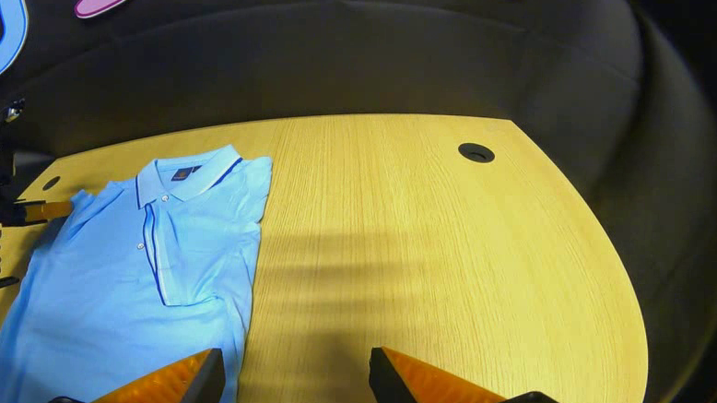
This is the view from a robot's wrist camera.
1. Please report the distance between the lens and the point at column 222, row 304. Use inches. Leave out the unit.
8.1
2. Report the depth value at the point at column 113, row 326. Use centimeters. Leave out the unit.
17.3
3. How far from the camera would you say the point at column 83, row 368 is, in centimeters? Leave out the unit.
12.9
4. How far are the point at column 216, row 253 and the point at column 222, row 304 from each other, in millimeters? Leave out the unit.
71
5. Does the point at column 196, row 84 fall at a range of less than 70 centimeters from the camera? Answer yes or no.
yes
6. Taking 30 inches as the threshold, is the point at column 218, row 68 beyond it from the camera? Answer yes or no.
no
